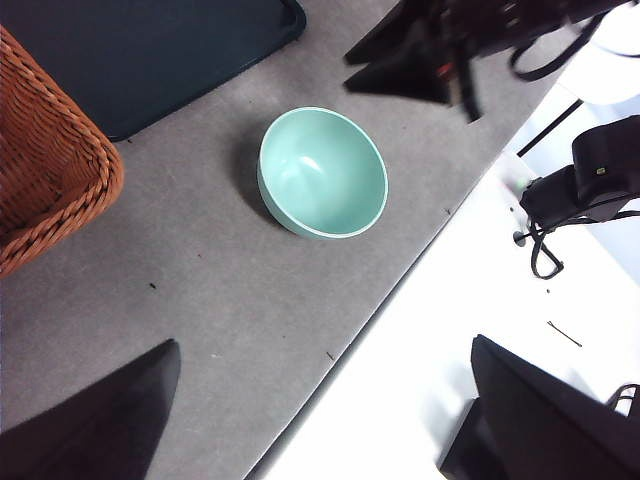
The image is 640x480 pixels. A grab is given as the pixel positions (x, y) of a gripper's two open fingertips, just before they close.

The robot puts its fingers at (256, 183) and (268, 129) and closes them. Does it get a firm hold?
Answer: No

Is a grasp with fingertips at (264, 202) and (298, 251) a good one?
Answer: No

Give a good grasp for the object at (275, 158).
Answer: [[232, 140], [291, 170]]

